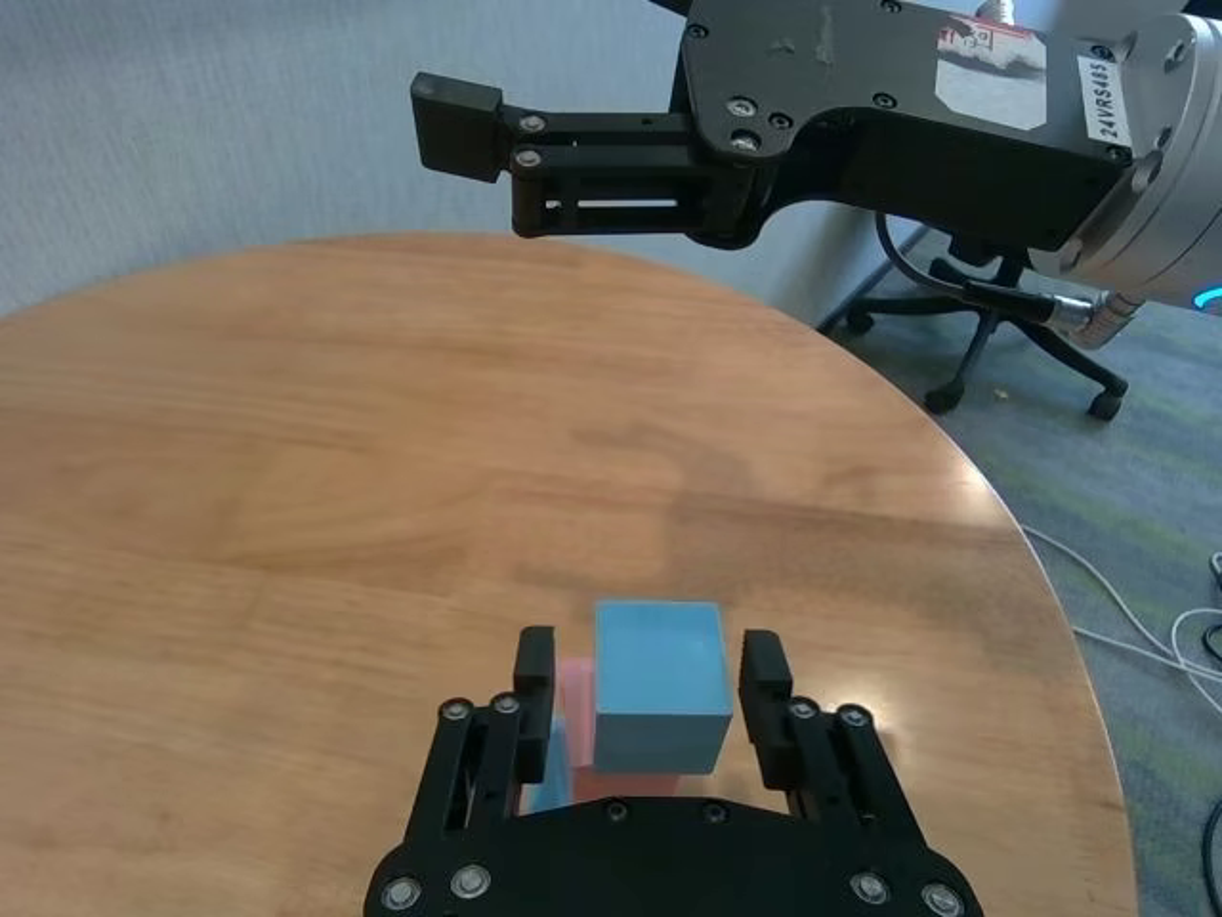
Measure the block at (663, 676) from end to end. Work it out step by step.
Actual size ≈ 3.9 cm
Edges: (663, 602), (663, 772)
Size in pixels = 772 − 602 = 170 px
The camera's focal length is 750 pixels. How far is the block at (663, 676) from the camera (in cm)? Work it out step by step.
Distance = focal length × actual size ÷ size in pixels = 750 × 3.9 ÷ 170 = 17.2 cm
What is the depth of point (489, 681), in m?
0.27
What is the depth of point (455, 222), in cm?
70.2
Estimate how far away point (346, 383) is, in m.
0.40
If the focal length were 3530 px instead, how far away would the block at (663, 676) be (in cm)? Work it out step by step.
Distance = focal length × actual size ÷ size in pixels = 3530 × 3.9 ÷ 170 = 81.0 cm
